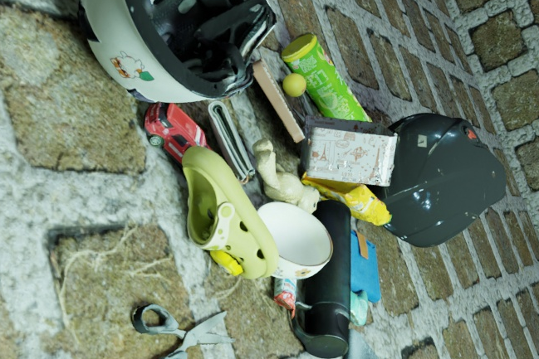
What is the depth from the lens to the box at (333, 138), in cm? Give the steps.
Opposite edges: (252, 68), (395, 147)
Physical size parallel to the image plane ≈ 25.2 cm
Size in the image = sqrt((395 - 252)^2 + (147 - 68)^2) = 163 px
Focal length ≈ 760 px
Depth = focal length * physical size / size in the image = 760 * 25.2 / 163 = 117.5 cm
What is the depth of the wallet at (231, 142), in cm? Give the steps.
Opposite edges: (212, 101), (248, 181)
Physical size parallel to the image plane ≈ 11.4 cm
Size in the image = sqrt((248 - 212)^2 + (181 - 101)^2) = 88 px
Depth = focal length * physical size / size in the image = 760 * 11.4 / 88 = 98.5 cm
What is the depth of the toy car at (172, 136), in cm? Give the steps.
Opposite edges: (161, 102), (207, 148)
Physical size parallel to the image plane ≈ 7.9 cm
Size in the image = sqrt((207 - 161)^2 + (148 - 102)^2) = 65 px
Depth = focal length * physical size / size in the image = 760 * 7.9 / 65 = 92.4 cm
